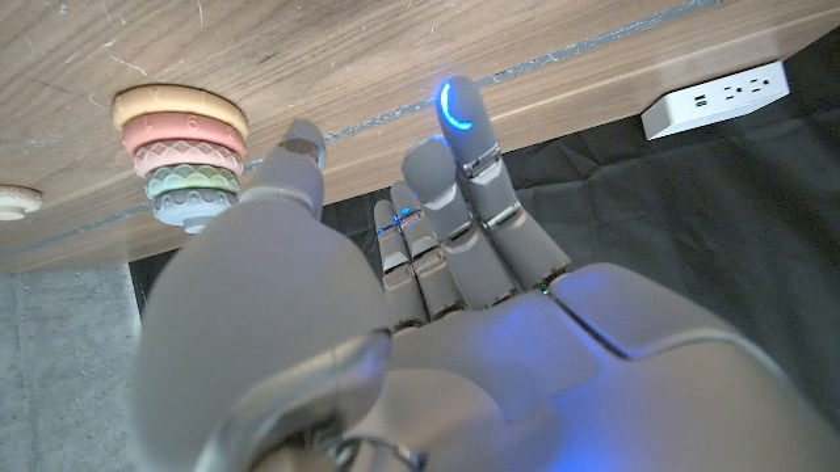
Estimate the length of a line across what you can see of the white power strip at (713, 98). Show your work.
Actual size ≈ 5.6 cm
Opposite edges: (708, 81), (720, 120)
Size in the image = √((720 - 708)² + (120 - 81)²) = 41 px
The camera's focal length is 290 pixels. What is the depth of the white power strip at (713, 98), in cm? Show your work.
Distance from the camera = focal length × actual size / size in the image = 290 × 5.6 / 41 = 39.6 cm
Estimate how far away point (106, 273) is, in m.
0.79
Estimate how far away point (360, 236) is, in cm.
63.4
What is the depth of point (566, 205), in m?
0.52
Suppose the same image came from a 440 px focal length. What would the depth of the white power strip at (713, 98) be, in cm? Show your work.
Distance from the camera = focal length × actual size / size in the image = 440 × 5.6 / 41 = 60.1 cm
